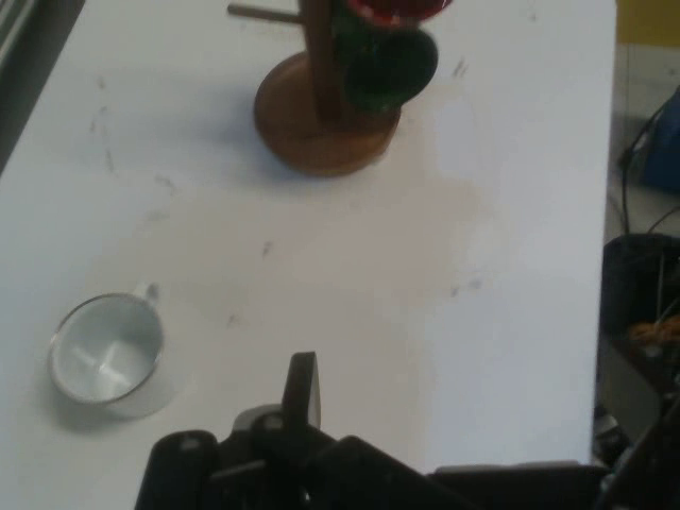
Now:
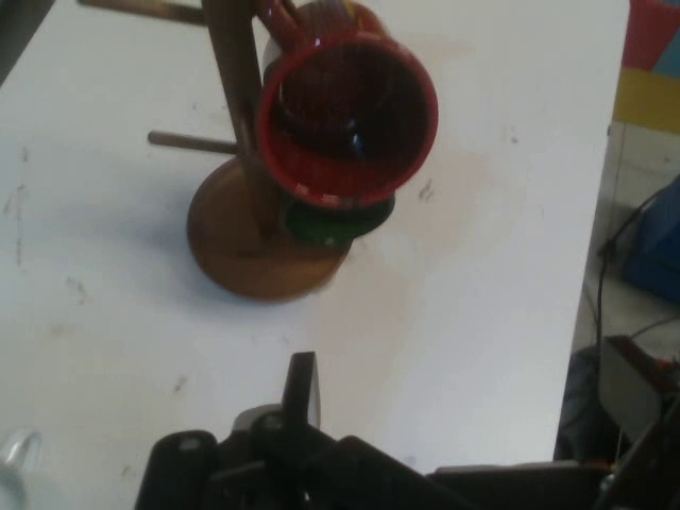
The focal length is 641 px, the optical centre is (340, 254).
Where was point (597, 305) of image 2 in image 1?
[622, 210]
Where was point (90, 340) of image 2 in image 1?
[184, 223]
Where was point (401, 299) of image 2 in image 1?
[448, 161]
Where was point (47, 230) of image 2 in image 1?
[131, 140]
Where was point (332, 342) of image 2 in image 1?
[392, 202]
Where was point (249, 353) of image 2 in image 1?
[321, 219]
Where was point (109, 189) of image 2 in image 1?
[179, 102]
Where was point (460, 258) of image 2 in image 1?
[497, 122]
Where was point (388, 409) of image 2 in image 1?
[449, 249]
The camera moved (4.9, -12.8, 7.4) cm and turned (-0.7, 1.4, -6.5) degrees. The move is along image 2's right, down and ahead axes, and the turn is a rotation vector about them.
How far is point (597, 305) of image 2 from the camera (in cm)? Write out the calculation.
In image 1: (622, 210)
Lens distortion: small
Corrected for the turn = (622, 210) rotated by (0.7, -1.4, 6.5) degrees = (607, 234)
Shift in y = 234 - 305 = -71 px
Pixels from centre = 234 - 254 = -20 px
Depth = (focal length * move down - pixels from centre * move ahead) / shift = (641 * (-12.8) - (-20) * 7.4) / (-71) = (-8204.8 - (-148)) / (-71) = -8056.8 / (-71) = 113.5 cm
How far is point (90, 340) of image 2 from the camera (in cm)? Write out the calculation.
In image 1: (184, 223)
Lens distortion: small
Corrected for the turn = (184, 223) rotated by (0.7, -1.4, 6.5) degrees = (172, 196)
Shift in y = 196 - 340 = -144 px
Pixels from centre = 196 - 254 = -58 px
Depth = (focal length * move down - pixels from centre * move ahead) / shift = (641 * (-12.8) - (-58) * 7.4) / (-144) = (-8204.8 - (-429.2)) / (-144) = -7775.6 / (-144) = 54.0 cm
